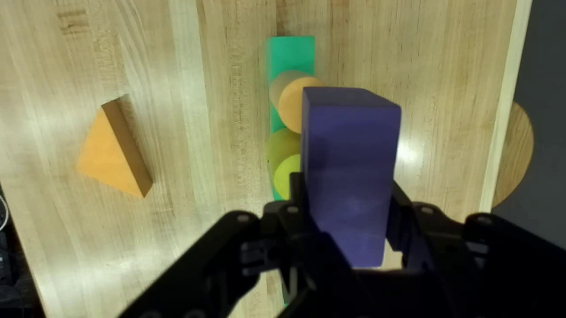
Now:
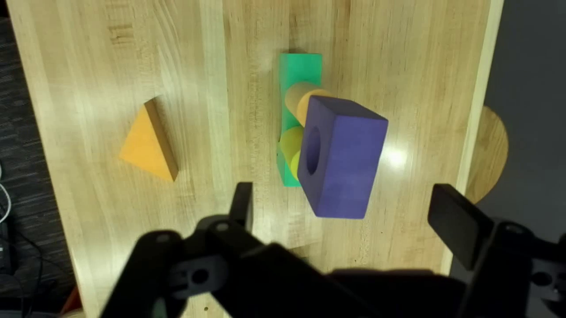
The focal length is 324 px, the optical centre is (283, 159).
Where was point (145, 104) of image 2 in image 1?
[103, 106]
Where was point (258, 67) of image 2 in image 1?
[240, 58]
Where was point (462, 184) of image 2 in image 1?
[489, 189]
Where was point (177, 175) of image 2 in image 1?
[150, 188]
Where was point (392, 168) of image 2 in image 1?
[405, 173]
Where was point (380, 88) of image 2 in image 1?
[388, 78]
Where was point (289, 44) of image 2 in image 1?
[277, 28]
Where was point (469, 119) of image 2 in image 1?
[497, 112]
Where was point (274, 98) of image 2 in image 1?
[262, 94]
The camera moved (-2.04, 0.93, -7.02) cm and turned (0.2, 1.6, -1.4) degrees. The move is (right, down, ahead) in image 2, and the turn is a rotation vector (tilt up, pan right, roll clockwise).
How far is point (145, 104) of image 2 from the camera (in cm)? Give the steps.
Same point in image 1: (103, 106)
Lens distortion: small
With the camera's turn undone = (103, 106) rotated by (-0.2, -1.6, 1.4) degrees = (92, 102)
Disparity in x = 92 - 145 = -53 px
Pixels from centre = 92 - 283 = -191 px
Depth = (focal length * move right - pixels from centre * move ahead) / disparity = (324 * (-2.04) - (-191) * (-7.02)) / (-53) = (-660.96 - 1340.82) / (-53) = -2001.78 / (-53) = 37.8 cm
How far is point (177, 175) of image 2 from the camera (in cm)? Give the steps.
Same point in image 1: (150, 188)
Lens distortion: small
With the camera's turn undone = (150, 188) rotated by (-0.2, -1.6, 1.4) degrees = (139, 186)
Disparity in x = 139 - 177 = -38 px
Pixels from centre = 139 - 283 = -144 px
Depth = (focal length * move right - pixels from centre * move ahead) / disparity = (324 * (-2.04) - (-144) * (-7.02)) / (-38) = (-660.96 - 1010.88) / (-38) = -1671.84 / (-38) = 44.0 cm
